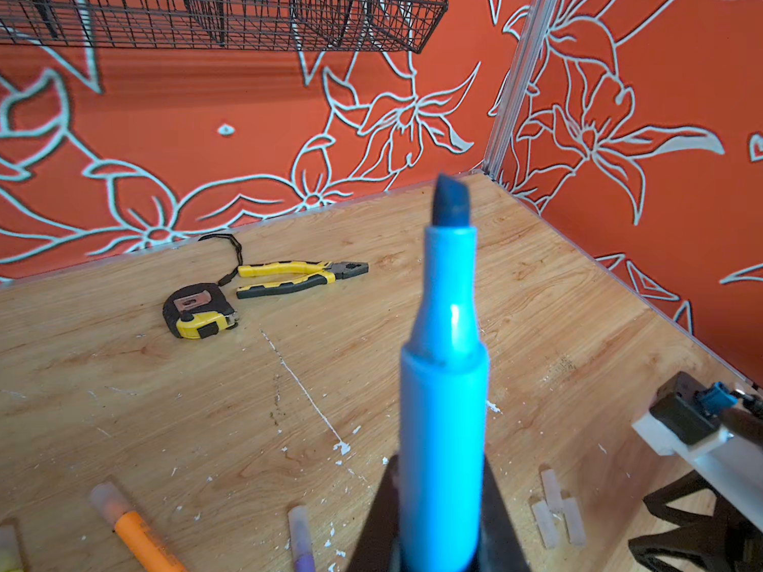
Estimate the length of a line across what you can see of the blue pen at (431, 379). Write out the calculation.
Physical size ≈ 1.5 cm
Opposite edges: (400, 378), (488, 382)
Size in pixels = sqrt((488 - 400)^2 + (382 - 378)^2) = 88 px
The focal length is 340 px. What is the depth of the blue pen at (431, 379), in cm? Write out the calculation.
Distance = focal length * physical size / size in pixels = 340 * 1.5 / 88 = 5.8 cm
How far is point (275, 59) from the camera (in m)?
0.460
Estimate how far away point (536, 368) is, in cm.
46.7
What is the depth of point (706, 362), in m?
0.534
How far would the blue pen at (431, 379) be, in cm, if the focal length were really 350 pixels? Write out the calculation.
Distance = focal length * physical size / size in pixels = 350 * 1.5 / 88 = 6.0 cm
